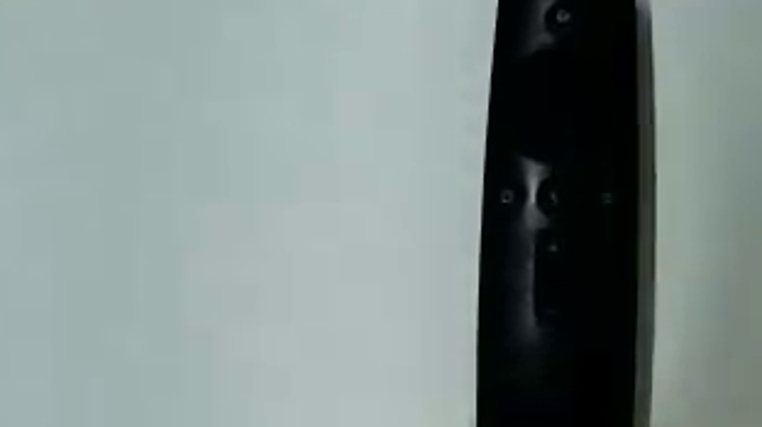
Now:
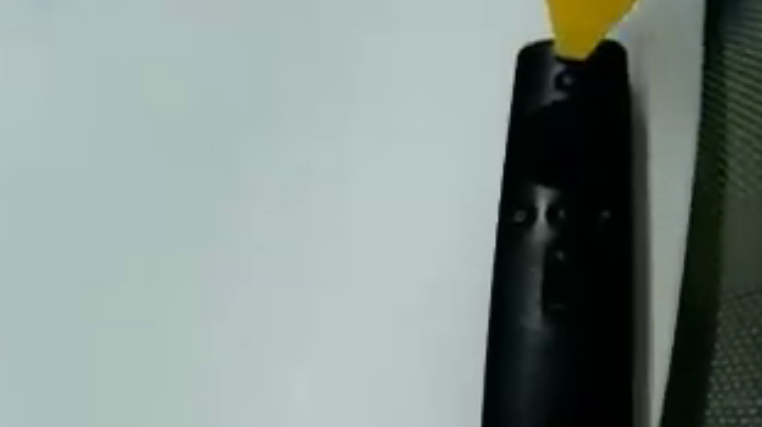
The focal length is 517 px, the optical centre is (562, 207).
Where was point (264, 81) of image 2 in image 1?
[372, 30]
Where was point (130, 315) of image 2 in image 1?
[296, 396]
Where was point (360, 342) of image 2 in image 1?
[664, 336]
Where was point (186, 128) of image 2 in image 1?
[269, 119]
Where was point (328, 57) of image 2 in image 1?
out of view
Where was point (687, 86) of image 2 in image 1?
out of view
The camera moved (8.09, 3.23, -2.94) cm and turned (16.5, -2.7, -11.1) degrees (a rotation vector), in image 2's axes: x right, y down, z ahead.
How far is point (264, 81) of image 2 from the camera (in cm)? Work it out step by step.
In image 1: (372, 30)
Lens distortion: too large to triangulate
Estimated depth ≈ 18.6 cm
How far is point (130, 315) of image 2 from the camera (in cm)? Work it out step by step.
In image 1: (296, 396)
Lens distortion: too large to triangulate
Estimated depth ≈ 14.2 cm
